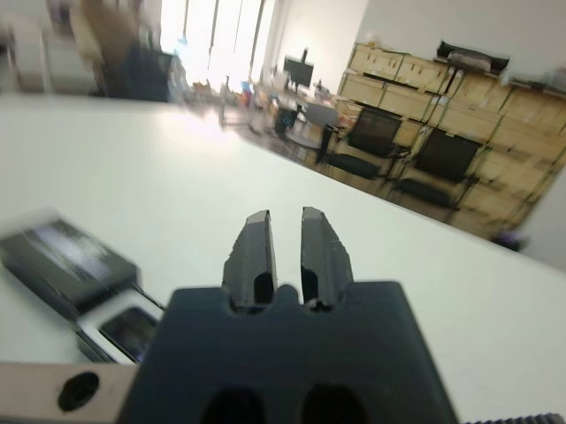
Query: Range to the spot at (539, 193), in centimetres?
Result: It's 210.4 cm away.
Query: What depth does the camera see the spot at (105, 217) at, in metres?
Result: Its depth is about 0.299 m.
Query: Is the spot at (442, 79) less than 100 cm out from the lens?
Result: No.
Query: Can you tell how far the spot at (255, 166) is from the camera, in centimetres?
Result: I'd say 59.6 cm.
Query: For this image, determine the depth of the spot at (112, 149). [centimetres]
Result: Looks like 46.7 cm.
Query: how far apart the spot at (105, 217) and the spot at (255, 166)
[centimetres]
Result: That's roughly 34.7 cm.
